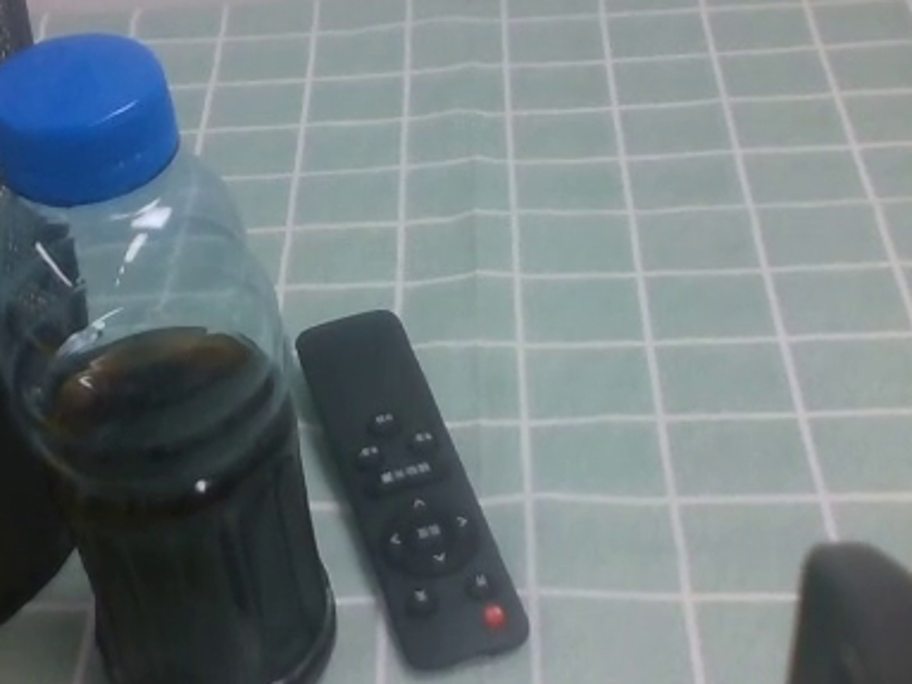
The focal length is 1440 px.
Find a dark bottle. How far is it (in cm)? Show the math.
Location: (141, 346)
Endpoints: (25, 427), (285, 340)
Apparent span = √((285 - 25)² + (427 - 340)²) = 274 px
Physical span ≈ 7.0 cm
Depth = focal length · physical span / apparent span = 1440 · 7.0 / 274 = 36.8 cm
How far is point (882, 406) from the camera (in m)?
0.519
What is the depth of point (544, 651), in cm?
45.6
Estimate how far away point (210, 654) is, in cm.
41.2
